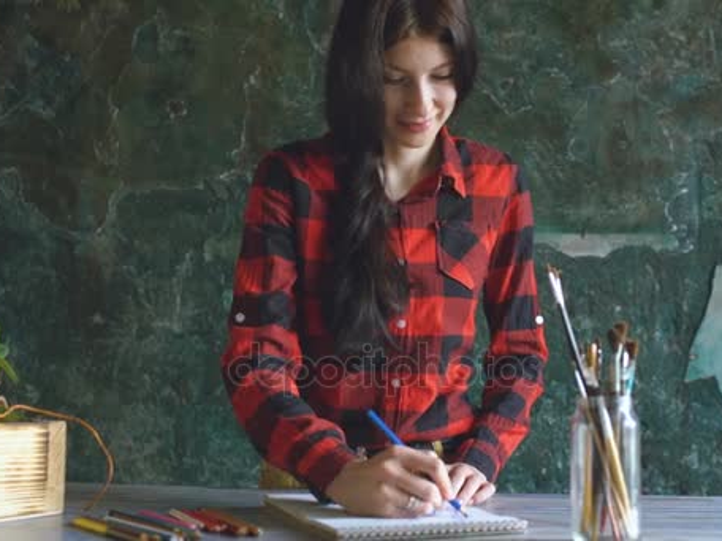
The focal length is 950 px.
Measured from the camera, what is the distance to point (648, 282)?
2.67 m

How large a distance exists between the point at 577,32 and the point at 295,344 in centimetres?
155

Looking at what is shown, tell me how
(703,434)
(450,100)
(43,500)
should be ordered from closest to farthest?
1. (43,500)
2. (450,100)
3. (703,434)

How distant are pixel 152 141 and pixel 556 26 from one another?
1.25 metres

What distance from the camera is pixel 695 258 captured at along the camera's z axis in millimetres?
2649

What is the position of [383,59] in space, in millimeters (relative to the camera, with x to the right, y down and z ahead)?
(40, -366, 1639)

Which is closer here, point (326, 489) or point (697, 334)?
point (326, 489)

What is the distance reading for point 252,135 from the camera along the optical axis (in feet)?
9.39

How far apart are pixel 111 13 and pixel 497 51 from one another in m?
1.19

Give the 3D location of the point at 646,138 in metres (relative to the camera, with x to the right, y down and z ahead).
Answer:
(0.82, -0.38, 2.69)

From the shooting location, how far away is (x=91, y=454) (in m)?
2.91

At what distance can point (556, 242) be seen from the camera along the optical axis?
107 inches

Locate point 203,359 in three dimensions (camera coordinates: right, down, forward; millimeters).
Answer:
(-472, 268, 2853)

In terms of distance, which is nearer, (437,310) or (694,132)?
(437,310)

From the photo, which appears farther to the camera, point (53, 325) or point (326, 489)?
point (53, 325)

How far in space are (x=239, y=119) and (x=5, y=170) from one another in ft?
2.50

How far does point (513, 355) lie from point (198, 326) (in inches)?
52.0

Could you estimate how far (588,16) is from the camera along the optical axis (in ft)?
8.97

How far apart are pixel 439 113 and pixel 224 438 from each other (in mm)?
1489

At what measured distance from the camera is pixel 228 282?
113 inches

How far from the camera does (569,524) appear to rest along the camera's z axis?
4.14 feet

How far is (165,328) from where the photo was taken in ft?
9.43

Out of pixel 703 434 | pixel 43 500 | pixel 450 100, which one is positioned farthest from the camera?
pixel 703 434
